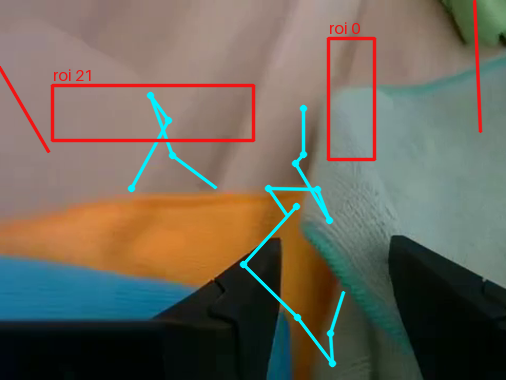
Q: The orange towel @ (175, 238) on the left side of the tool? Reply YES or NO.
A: YES
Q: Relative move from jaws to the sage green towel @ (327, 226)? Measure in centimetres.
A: 0.2 centimetres left, 0.5 centimetres up, 0.7 centimetres forward
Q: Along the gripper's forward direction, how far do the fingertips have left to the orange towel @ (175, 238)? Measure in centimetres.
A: 1.7 centimetres
